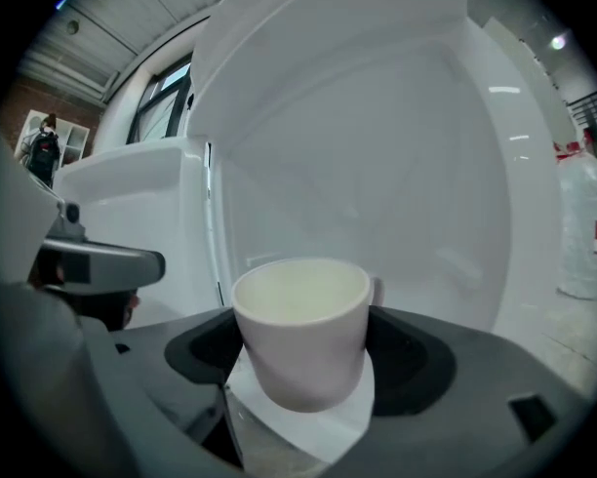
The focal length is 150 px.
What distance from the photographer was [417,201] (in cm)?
19.2

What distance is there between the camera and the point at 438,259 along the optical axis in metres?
0.18

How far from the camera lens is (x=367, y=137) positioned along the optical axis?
0.645 feet

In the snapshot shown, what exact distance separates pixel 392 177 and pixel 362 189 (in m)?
0.05

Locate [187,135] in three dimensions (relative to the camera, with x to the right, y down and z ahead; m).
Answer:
(-0.153, -0.143, 0.151)

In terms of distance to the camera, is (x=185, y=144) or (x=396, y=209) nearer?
(x=185, y=144)

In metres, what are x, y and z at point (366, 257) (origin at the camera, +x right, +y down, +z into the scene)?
(0.115, 0.031, 0.237)

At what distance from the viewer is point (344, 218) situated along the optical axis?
245mm

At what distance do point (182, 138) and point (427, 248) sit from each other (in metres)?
0.40

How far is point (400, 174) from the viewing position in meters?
0.19

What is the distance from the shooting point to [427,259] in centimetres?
18.7

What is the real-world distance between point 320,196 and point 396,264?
171mm

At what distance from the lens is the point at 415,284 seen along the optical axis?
0.20 m

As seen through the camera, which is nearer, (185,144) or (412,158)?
(185,144)

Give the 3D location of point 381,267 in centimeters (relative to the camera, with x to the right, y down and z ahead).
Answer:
(13.9, 4.8, 22.4)

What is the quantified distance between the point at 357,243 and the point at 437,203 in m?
0.15

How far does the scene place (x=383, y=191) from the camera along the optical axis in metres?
0.21

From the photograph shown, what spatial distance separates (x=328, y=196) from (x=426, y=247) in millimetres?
182

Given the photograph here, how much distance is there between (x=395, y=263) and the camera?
0.699 feet

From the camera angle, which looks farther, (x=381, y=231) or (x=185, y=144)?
(x=381, y=231)
